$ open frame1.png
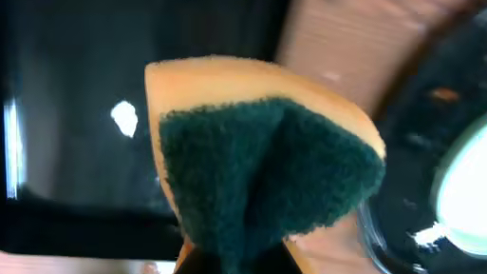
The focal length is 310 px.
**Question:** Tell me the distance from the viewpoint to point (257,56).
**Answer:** 23.8 cm

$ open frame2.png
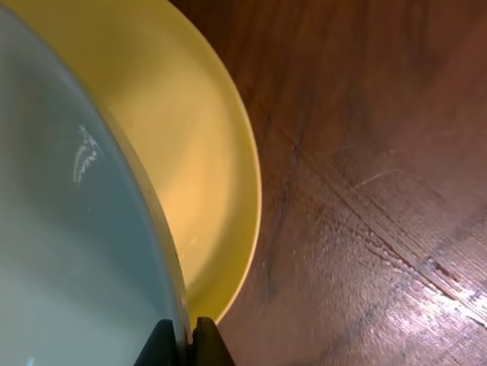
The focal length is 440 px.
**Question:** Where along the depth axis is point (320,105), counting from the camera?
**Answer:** 17.6 cm

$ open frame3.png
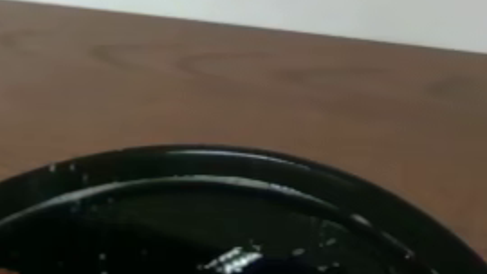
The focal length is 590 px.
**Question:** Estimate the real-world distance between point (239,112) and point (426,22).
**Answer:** 24.8 cm

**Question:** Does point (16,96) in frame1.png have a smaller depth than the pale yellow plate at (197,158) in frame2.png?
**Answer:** No

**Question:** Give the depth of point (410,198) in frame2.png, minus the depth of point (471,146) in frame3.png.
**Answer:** -26.0 cm

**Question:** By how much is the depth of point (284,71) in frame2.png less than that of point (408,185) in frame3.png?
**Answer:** 23.0 cm

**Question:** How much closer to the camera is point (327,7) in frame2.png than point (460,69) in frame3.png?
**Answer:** 38.9 cm

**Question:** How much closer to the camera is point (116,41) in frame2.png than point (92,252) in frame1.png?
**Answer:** 10.4 cm

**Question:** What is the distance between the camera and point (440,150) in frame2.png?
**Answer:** 17.8 cm

